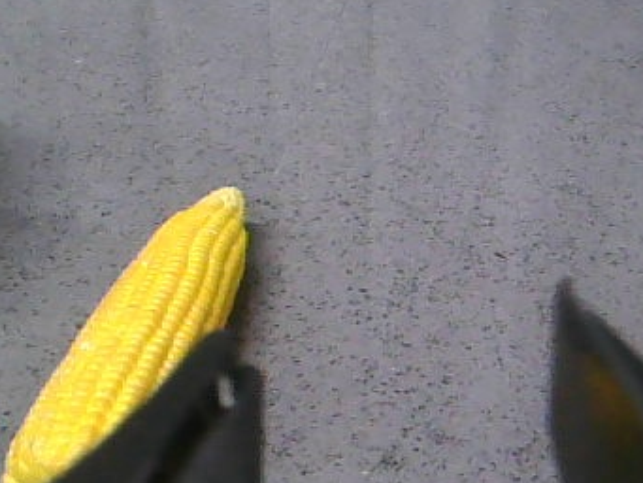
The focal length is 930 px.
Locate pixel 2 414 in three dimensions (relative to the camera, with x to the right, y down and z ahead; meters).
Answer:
(-0.122, 0.065, 0.378)

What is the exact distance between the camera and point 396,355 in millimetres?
400

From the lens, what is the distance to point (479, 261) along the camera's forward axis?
0.449 m

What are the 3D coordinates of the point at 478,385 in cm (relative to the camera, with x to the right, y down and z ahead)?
(6.4, 5.9, 38.5)

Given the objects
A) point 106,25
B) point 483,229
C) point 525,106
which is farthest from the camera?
point 106,25

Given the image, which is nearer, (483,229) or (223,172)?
(483,229)

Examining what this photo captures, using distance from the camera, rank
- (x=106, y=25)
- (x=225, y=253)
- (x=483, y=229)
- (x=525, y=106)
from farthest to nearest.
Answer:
1. (x=106, y=25)
2. (x=525, y=106)
3. (x=483, y=229)
4. (x=225, y=253)

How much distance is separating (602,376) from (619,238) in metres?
0.381

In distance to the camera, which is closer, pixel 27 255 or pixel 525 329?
pixel 525 329

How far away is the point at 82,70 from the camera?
60.5 cm

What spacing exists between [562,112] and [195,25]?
10.64 inches

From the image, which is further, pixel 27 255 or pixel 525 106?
pixel 525 106

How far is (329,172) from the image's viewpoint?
1.677 feet

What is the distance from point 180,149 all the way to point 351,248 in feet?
0.428

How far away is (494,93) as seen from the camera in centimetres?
58.4

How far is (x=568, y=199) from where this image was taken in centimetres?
49.0

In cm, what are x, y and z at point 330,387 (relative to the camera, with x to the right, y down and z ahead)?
(0.4, 5.9, 38.6)

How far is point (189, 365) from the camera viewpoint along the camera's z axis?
10.3 centimetres

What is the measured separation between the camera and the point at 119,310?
35.5 cm

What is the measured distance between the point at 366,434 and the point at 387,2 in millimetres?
420

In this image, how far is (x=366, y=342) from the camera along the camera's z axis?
0.406 metres

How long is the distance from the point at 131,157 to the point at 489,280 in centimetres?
21.4

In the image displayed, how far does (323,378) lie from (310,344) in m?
0.020
